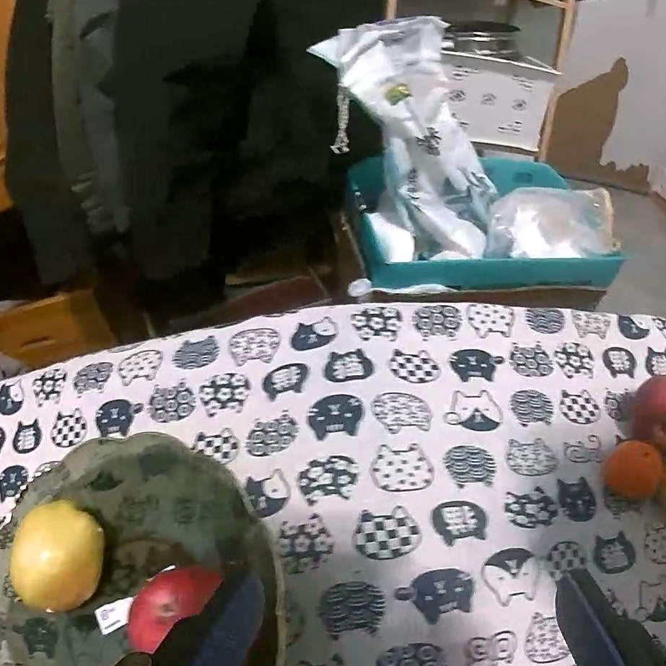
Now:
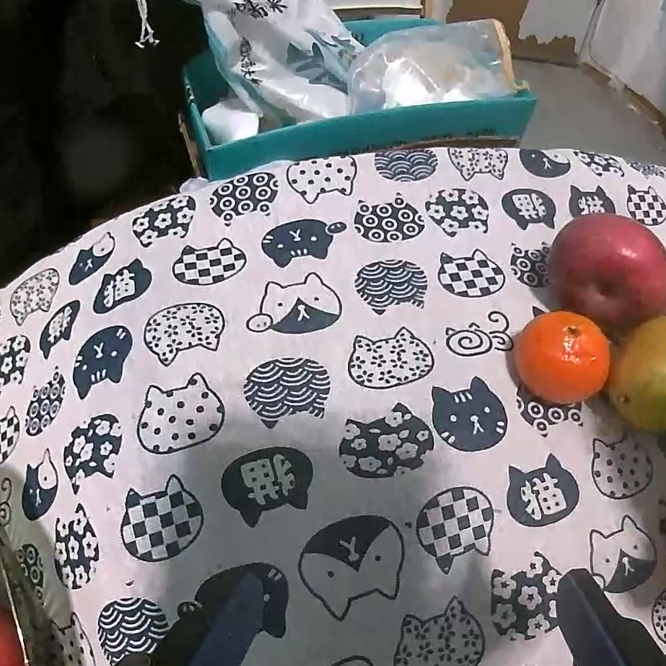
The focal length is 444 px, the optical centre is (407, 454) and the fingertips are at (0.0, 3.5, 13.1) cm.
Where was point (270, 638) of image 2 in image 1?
[462, 613]
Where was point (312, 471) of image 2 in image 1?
[487, 519]
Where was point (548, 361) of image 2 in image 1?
[624, 472]
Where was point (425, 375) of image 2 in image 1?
[552, 471]
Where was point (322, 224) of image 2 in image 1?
[489, 355]
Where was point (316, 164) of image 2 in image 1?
[487, 308]
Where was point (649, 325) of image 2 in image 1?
out of view
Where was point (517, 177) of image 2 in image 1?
[614, 338]
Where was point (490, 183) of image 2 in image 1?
[596, 341]
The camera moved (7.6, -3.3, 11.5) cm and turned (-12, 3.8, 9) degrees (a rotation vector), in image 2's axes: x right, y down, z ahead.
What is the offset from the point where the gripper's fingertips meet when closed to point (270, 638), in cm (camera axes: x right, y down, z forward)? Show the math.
Match in image 1: (462, 613)
Lens distortion: too large to triangulate
Depth ≈ 15.2 cm
Right of the camera ≈ -5.2 cm
Down from the camera ≈ 7.0 cm
From the fingertips = (right, down, depth) - fingertips = (-5.2, 7.0, 15.2) - (0.0, 3.5, 13.1) = (-5.2, 3.5, 2.1) cm
If I closed now, would that point be between the fingertips? no
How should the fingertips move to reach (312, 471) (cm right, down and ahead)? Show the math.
Match in image 1: (487, 519)
Lens distortion: small
Without the rotation = (487, 519) rotated by (12, -3.8, -9) degrees = (458, 415)
Shift in x = 458 - 312 = 146 px
Pixels from centre = 458 - 407 = 51 px
Depth = (focal length × move right - pixels from centre × move ahead) / shift = (444 × 7.6 - 51 × 11.5) / 146 = (3374.4 - 586.5) / 146 = 2787.9 / 146 = 19.1 cm
Right of the camera = (x - centre x) × depth / focal length = (312 - 407) × 19.1 / 444 = -4.1 cm
Down from the camera = (y - centre y) × depth / focal length = (471 - 454) × 19.1 / 444 = 0.7 cm
From the fingertips = (right, down, depth) - fingertips = (-4.1, 0.7, 19.1) - (0.0, 3.5, 13.1) = (-4.1, -2.8, 6.0) cm
If I closed now, would that point be between the fingertips? no
